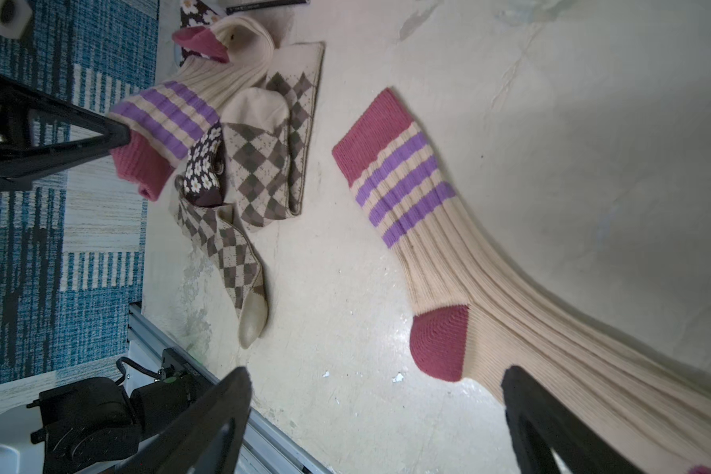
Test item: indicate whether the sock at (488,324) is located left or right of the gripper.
right
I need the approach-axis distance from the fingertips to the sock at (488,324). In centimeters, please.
7.2 centimeters
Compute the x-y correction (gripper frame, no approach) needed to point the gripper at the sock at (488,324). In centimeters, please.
7.3 centimeters to the right; 4.1 centimeters down
